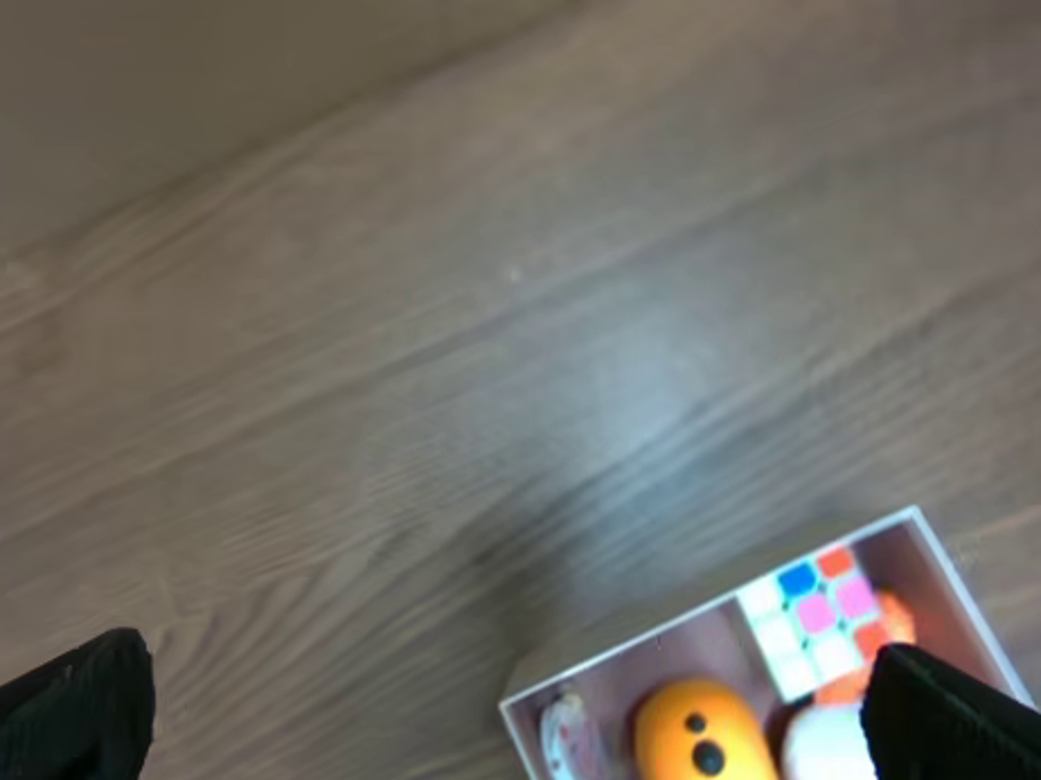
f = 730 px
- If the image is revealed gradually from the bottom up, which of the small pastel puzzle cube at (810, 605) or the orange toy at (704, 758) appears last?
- the small pastel puzzle cube
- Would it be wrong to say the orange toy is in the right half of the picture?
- no
